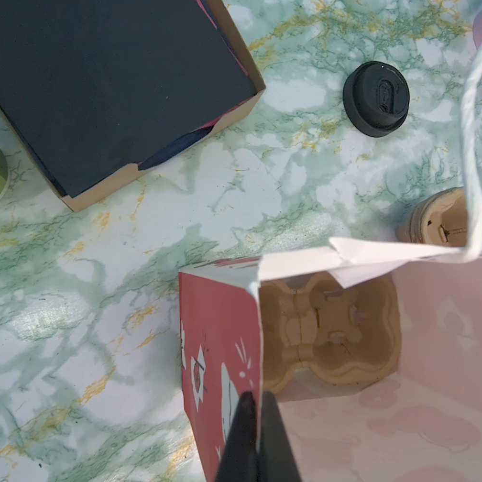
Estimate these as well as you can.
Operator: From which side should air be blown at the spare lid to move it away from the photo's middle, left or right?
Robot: Left.
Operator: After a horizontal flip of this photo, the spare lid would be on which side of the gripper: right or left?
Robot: Left.
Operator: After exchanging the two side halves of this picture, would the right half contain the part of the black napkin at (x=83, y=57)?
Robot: Yes.
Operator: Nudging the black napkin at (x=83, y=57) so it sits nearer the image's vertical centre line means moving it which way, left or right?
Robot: Right.
